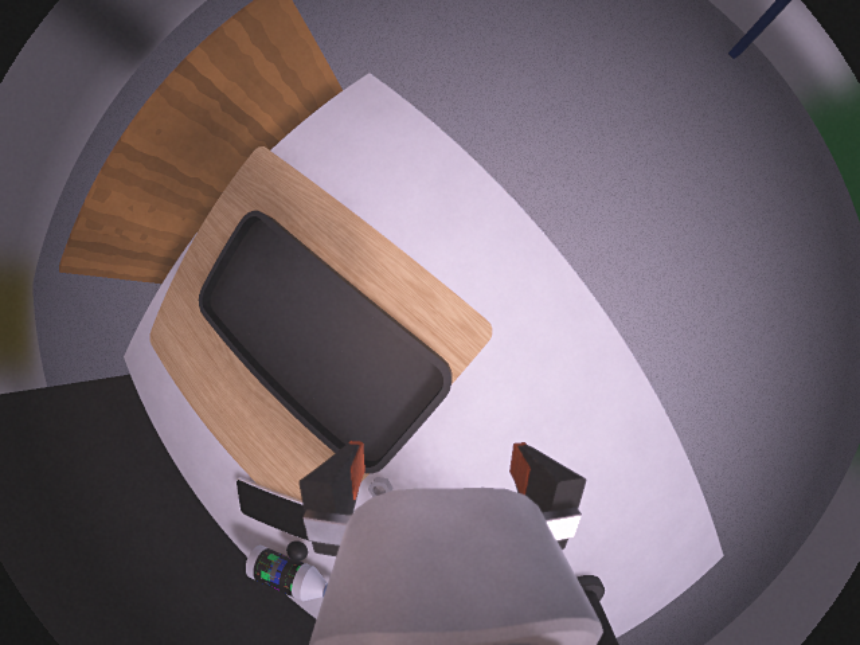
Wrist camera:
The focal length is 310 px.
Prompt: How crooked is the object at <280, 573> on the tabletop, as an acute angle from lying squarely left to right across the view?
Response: 8°

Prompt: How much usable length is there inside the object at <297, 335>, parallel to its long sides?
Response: 326 mm

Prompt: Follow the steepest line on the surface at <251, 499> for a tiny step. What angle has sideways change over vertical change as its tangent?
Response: 90°

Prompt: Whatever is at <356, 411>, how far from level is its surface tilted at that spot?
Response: 0°

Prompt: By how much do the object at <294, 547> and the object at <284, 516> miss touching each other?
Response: 9 mm

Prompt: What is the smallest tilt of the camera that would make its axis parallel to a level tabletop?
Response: 84°

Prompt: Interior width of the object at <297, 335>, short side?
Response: 149 mm

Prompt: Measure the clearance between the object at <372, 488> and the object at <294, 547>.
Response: 168 mm

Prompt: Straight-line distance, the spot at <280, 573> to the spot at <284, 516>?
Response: 100 mm

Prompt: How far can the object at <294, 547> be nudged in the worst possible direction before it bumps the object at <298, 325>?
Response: 196 mm

